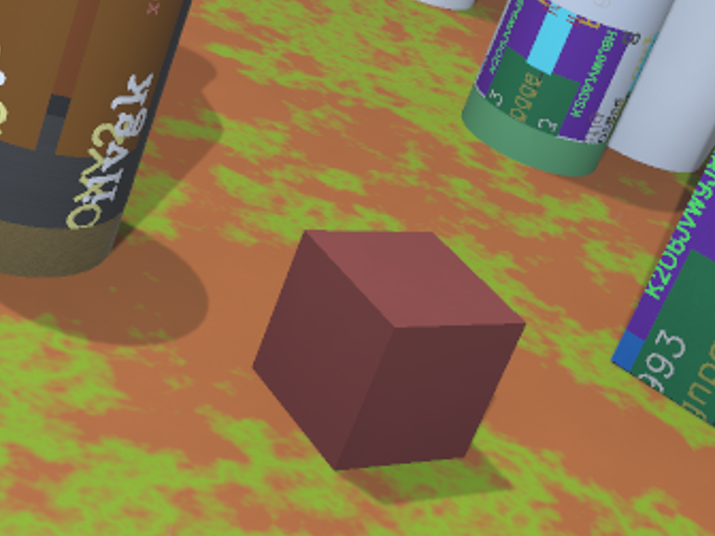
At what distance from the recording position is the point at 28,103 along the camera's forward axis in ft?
1.222

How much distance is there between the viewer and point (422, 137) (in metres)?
0.583

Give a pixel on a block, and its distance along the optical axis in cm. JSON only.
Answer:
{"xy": [386, 347], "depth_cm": 35.5}

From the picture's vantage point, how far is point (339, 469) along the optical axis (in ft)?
1.217

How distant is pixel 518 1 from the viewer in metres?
0.586

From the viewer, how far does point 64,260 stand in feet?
1.315

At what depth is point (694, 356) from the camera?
457mm

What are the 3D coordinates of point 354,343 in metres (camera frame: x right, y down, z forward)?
(-0.001, 0.018, 0.364)

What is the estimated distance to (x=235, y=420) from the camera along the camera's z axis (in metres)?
0.374

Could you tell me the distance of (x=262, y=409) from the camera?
383mm

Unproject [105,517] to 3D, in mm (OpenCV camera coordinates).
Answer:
(-53, 52, 326)
